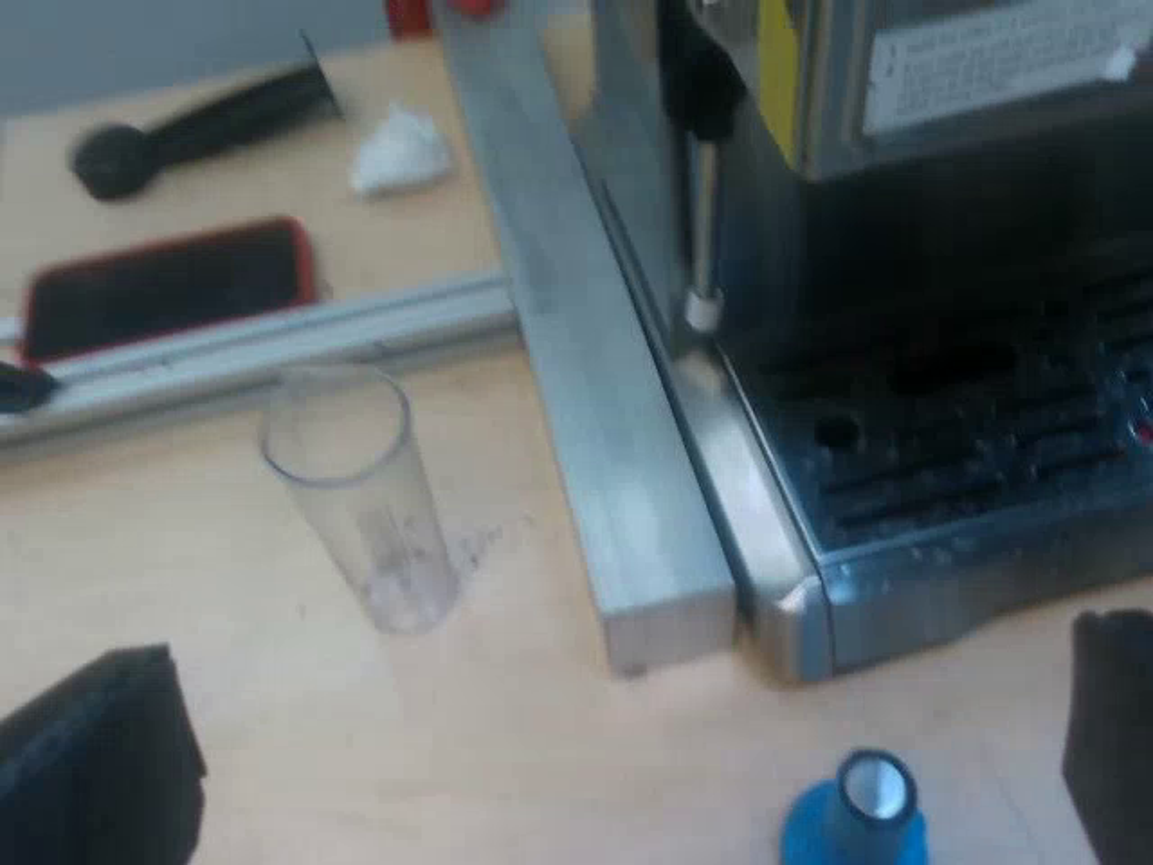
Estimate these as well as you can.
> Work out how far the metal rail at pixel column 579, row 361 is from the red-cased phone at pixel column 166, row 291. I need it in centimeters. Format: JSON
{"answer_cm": 23.4}
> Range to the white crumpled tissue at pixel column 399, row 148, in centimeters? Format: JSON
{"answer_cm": 60.6}
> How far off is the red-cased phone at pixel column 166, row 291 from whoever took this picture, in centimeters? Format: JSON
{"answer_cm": 55.8}
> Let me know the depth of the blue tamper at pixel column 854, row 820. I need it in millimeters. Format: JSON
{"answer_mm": 326}
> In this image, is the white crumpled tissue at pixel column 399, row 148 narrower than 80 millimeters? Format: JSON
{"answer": true}
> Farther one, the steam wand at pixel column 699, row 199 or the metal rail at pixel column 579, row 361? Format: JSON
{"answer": "metal rail"}
